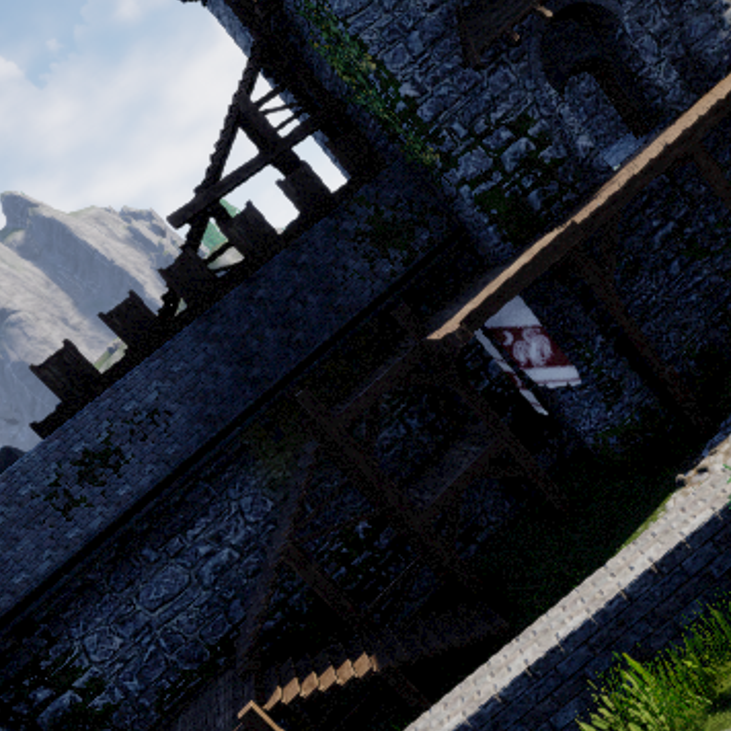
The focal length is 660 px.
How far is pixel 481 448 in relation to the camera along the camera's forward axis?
16.5 m

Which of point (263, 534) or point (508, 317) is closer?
point (508, 317)

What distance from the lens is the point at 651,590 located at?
5.73 metres

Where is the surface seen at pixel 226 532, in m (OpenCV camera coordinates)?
(-3.62, 4.55, 18.18)

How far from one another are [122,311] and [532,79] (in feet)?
41.0

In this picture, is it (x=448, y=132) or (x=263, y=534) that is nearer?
(x=448, y=132)

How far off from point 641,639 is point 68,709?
644 inches

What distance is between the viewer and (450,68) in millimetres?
16974

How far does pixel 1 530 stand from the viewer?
55.0ft

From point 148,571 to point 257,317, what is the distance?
7203mm

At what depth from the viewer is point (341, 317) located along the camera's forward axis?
728 inches

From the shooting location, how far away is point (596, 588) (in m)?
6.01

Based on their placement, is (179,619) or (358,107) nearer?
(179,619)

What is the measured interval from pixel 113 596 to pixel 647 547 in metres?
15.3

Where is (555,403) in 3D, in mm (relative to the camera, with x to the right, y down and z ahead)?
(5742, 1167, 19097)

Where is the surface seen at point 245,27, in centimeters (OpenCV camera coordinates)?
(-380, -1108, 2269)

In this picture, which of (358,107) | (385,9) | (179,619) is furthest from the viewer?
(358,107)

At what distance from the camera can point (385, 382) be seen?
15.5 meters

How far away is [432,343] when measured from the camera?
598 inches

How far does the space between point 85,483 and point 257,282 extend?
658 cm

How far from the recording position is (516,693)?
5865 millimetres

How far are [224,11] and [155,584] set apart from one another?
19040 mm

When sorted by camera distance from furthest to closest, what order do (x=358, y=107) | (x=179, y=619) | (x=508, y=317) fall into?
(x=358, y=107)
(x=179, y=619)
(x=508, y=317)
